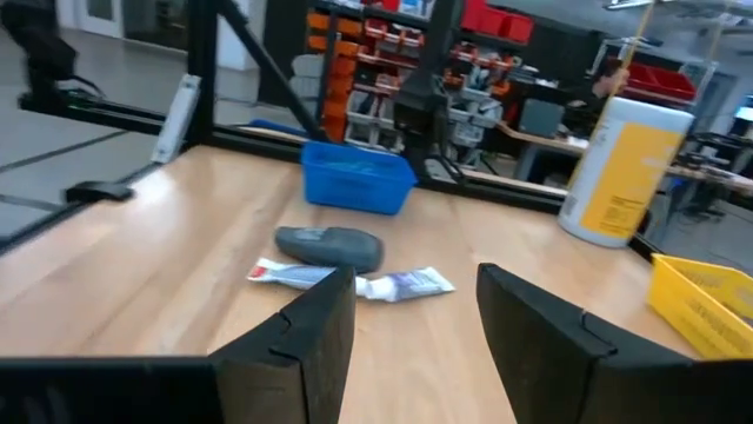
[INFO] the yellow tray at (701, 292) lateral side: right
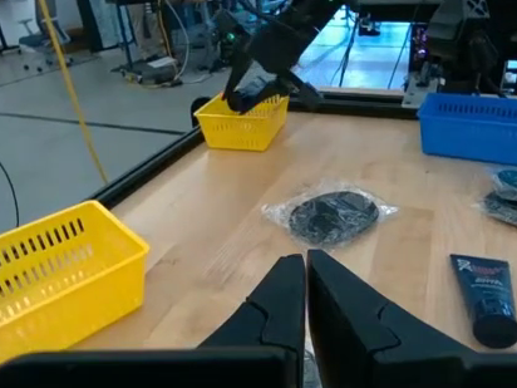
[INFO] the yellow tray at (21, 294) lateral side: left
